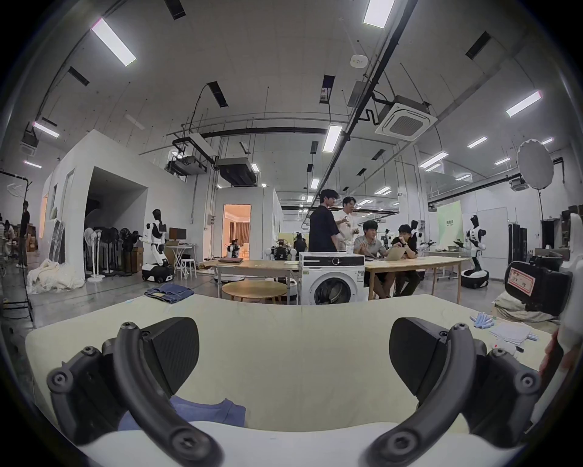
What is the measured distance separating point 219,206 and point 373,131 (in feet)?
22.193

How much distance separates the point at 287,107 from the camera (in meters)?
4.658

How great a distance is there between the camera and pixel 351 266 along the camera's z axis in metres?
1.486

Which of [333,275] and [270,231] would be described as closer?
[333,275]

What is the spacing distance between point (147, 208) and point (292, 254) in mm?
4227

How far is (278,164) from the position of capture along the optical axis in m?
9.000

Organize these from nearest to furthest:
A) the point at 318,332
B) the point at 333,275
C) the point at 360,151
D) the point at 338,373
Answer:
1. the point at 338,373
2. the point at 318,332
3. the point at 333,275
4. the point at 360,151

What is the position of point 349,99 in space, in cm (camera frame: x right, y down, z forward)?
(175.7, -411.2, 408.6)

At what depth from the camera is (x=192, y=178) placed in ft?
18.585

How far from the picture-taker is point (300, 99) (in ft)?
14.033

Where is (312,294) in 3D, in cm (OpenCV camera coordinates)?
(18.4, 54.4, 148.1)

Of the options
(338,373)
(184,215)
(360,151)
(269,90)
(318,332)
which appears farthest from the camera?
(360,151)

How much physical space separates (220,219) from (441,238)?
302.72 inches

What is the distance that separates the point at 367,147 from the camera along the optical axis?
22.329 feet

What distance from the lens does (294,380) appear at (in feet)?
1.183

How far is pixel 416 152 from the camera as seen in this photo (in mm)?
5738

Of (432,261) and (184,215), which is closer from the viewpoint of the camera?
(432,261)

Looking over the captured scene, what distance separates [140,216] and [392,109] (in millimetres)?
6355

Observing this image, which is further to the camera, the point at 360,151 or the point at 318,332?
the point at 360,151

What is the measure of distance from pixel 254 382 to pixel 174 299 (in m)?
0.729

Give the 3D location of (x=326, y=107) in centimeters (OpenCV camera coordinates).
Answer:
(113.4, -408.6, 456.2)

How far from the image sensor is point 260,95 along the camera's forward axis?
4.080 meters

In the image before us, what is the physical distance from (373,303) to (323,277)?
557mm
